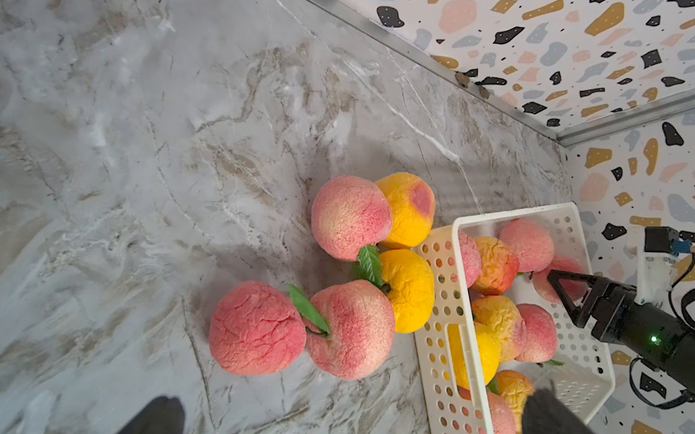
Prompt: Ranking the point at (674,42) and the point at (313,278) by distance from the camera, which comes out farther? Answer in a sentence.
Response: That's the point at (674,42).

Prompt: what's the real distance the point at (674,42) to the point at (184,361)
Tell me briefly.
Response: Straight line: 734 mm.

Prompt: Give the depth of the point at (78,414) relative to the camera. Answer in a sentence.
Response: The point at (78,414) sits about 247 mm away.

